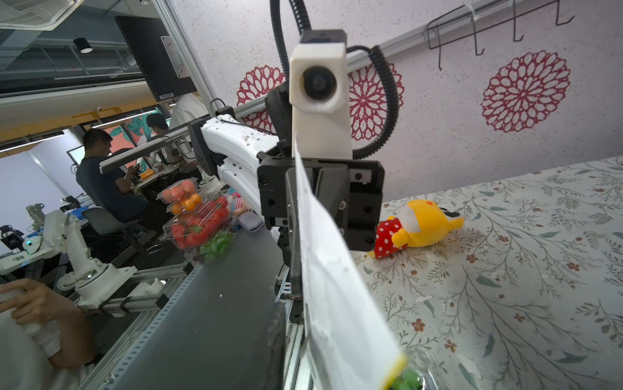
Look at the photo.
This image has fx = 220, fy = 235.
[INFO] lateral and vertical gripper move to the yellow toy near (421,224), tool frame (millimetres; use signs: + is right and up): (216, -156)
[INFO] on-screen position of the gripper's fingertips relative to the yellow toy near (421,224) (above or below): below
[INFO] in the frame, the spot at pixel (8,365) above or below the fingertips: below
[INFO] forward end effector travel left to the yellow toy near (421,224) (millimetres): 292
